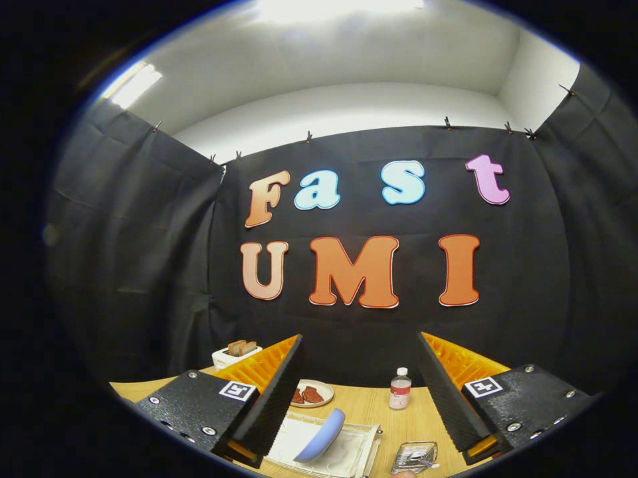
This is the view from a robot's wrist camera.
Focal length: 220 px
i need the depth for pixel x=407, y=139
Answer in centimetres. Answer: 87.7 centimeters
By what amount is pixel x=210, y=158 deeper than the round dish at x=327, y=395 (centimetres)? Answer: 90.5 centimeters
Pick the nearer of pixel x=314, y=336 and the white box at x=236, y=356. Answer: The white box at x=236, y=356
What's the depth of pixel x=230, y=286 in this frame (centimetres)? Answer: 104.0 centimeters
So which is further, pixel x=222, y=204 or pixel x=428, y=169? Answer: Pixel x=222, y=204
What's the camera's distance to pixel x=325, y=260 (centimetres)? Answer: 85.4 centimeters
Estimate, in the real 3D scene, the distance from the white box at x=236, y=356 to pixel x=314, y=336. Answer in centimetres. Answer: 33.2 centimeters
